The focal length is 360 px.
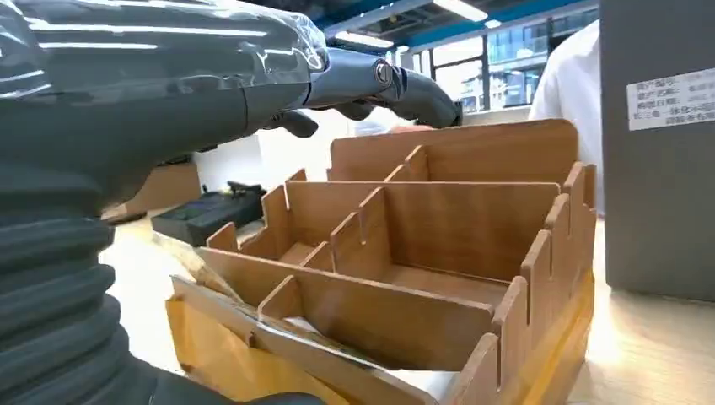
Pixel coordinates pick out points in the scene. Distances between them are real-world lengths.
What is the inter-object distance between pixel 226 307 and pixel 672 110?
275 mm

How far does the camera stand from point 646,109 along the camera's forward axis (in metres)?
0.219

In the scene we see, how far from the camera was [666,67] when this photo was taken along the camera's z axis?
206 mm

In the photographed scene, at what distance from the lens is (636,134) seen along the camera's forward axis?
22.7 centimetres

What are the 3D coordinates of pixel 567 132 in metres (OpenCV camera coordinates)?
(0.108, -0.038, 0.191)

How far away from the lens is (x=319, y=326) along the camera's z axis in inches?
6.89

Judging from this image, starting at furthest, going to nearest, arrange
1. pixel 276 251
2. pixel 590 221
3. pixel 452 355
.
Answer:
1. pixel 276 251
2. pixel 590 221
3. pixel 452 355

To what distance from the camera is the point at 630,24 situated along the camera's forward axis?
0.682ft

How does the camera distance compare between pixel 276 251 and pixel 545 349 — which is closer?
pixel 545 349

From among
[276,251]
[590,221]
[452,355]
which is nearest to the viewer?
[452,355]

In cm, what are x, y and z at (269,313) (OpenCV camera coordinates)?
(-4.4, 5.0, 16.7)

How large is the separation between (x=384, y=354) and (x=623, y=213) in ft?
0.676

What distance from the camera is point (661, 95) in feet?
0.698

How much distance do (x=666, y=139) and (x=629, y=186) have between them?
0.036 meters

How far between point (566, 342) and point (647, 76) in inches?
6.56

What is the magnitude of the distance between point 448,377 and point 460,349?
14 mm

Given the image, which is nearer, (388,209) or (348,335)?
(348,335)

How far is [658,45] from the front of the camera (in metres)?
0.205

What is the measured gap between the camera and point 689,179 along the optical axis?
0.729ft

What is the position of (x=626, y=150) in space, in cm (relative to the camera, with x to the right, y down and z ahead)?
(17.2, -3.5, 23.3)

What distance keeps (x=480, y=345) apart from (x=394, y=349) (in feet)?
0.168

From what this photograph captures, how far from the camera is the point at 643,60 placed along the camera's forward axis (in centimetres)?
21.0

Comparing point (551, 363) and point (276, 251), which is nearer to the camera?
point (551, 363)
